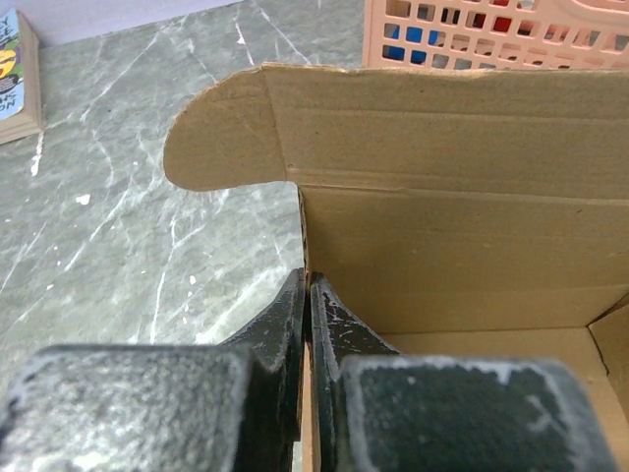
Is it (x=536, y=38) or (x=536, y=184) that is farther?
(x=536, y=38)

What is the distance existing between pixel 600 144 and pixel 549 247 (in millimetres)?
61

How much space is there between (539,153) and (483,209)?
2.9 cm

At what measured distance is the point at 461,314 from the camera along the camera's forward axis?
0.221 meters

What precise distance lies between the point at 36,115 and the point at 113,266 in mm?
213

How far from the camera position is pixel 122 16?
48.2 centimetres

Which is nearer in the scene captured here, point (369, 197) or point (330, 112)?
point (330, 112)

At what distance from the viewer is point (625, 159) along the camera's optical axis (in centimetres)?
11.7

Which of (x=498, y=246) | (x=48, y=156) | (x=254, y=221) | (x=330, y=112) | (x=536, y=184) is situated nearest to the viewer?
(x=330, y=112)

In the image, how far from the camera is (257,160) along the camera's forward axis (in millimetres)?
118

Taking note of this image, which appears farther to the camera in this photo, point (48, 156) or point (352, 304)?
point (48, 156)

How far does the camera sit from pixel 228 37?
1.465ft

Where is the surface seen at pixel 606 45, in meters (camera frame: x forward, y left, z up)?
(0.296, -0.228, 0.150)

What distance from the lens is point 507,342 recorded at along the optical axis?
235 millimetres

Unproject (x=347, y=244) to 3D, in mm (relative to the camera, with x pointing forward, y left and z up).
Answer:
(162, -14, -2)

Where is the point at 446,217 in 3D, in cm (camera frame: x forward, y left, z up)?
(14.4, -5.0, 0.8)

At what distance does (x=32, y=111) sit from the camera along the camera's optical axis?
14.74 inches

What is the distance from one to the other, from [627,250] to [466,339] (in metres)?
0.102

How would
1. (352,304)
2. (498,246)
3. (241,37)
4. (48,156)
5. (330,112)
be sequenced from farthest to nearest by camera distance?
(241,37)
(48,156)
(352,304)
(498,246)
(330,112)

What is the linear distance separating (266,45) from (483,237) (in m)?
0.372

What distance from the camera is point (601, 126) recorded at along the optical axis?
10.7 cm

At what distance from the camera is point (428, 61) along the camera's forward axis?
354 mm

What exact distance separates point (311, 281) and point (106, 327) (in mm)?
195
